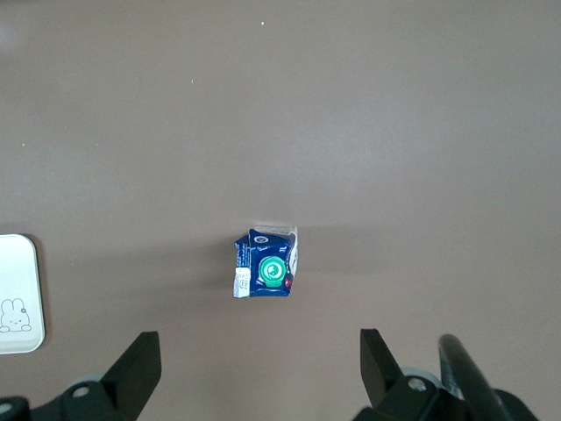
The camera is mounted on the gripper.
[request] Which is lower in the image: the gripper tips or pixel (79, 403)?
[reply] pixel (79, 403)
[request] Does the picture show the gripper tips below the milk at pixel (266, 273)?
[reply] yes
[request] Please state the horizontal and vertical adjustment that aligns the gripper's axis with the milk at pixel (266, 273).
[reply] left: 0.006 meters, down: 0.041 meters
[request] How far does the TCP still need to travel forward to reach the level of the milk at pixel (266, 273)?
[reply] 0.239 meters
